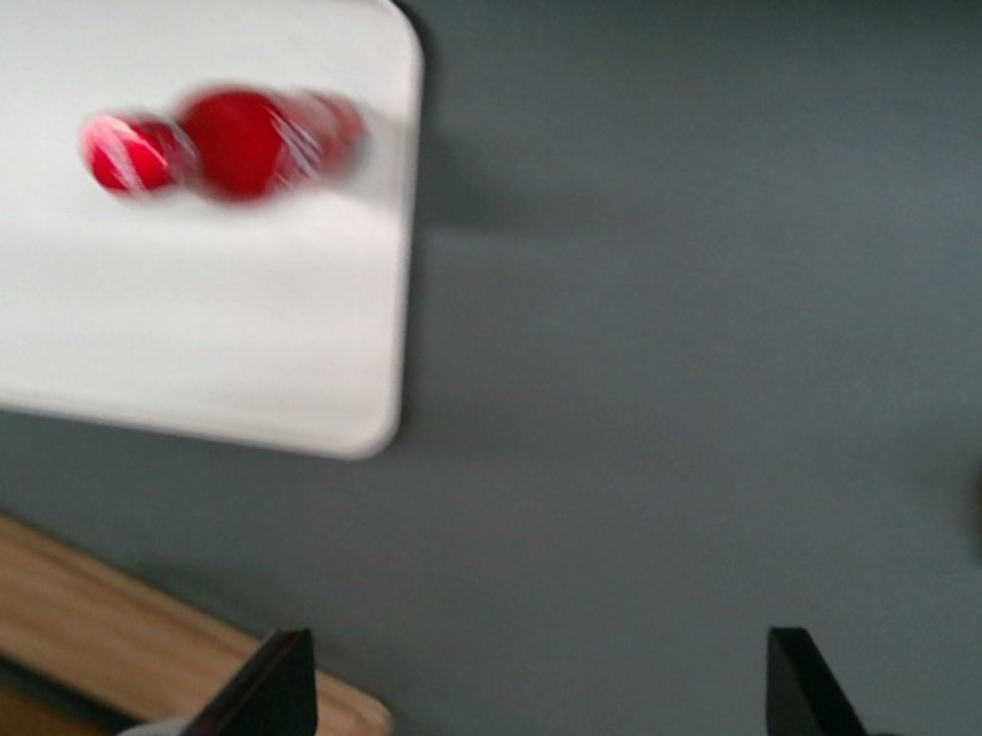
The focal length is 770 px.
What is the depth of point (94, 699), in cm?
39.6
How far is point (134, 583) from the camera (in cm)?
51.4
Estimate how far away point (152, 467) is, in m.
0.49
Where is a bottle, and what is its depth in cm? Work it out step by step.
Location: (240, 144)
Edges: (222, 86), (222, 198)
Size in pixels = 198 - 86 = 112 px
Actual size: about 4.2 cm
Distance = focal length * actual size / size in pixels = 770 * 4.2 / 112 = 28.9 cm
